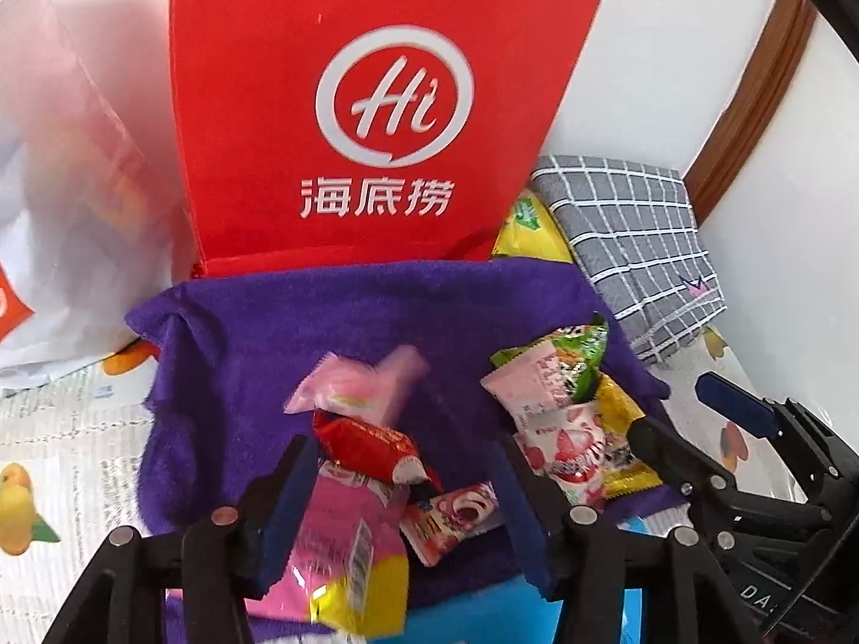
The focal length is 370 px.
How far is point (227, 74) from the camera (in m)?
0.121
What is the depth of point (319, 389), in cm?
20.6
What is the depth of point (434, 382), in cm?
24.7
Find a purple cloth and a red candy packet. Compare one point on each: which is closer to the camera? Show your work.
Purple cloth: at (289, 341), depth ~ 24.3 cm
Red candy packet: at (369, 449), depth ~ 16.9 cm
Depths: 16.9 < 24.3
Answer: red candy packet
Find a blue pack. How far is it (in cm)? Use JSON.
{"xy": [470, 642], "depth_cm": 11.1}
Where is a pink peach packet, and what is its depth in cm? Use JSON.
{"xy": [358, 388], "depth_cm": 20.5}
